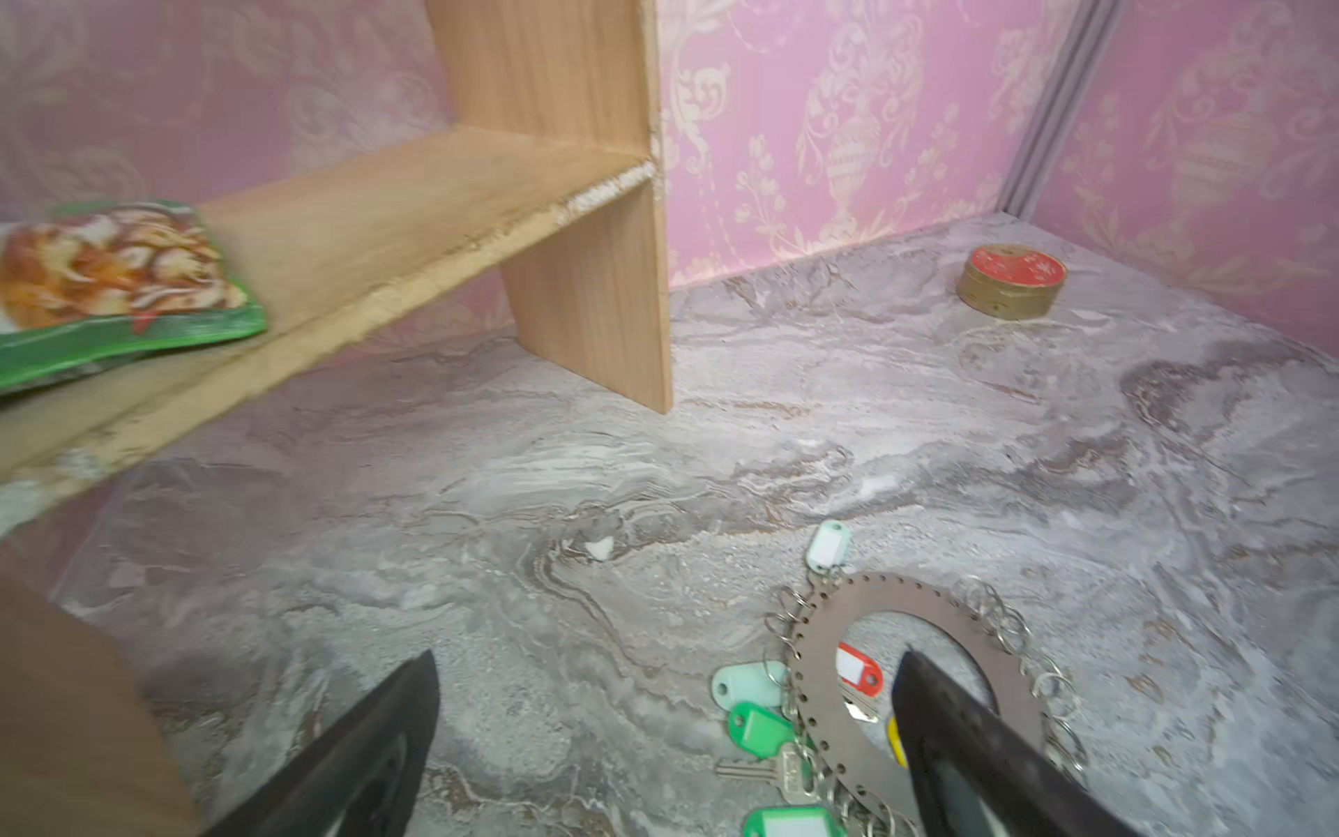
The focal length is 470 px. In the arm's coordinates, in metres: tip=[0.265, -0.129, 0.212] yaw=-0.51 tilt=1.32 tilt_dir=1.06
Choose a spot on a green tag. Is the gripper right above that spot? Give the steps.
Green tag: pixel (760, 730)
Where the gripper would land: below the image
Offset right in the image ≈ 0.051 m
Offset up in the image ≈ 0.050 m
Image right, in the arm's axes = (cos(yaw), sin(yaw)) = (cos(-0.51), sin(-0.51)) = (0.873, -0.488)
Image up, in the arm's axes = (-sin(yaw), cos(yaw)) = (0.488, 0.873)
Move = offset right × image right + offset up × image up = 0.051 × (0.873, -0.488) + 0.050 × (0.488, 0.873) = (0.069, 0.019) m
Goal = tip + move = (0.265, -0.129) + (0.069, 0.019) = (0.334, -0.110) m
Distance to move = √(0.069² + 0.019²) = 0.072 m
Lined up (within 0.02 m)? 0.072 ≥ 0.02, so no
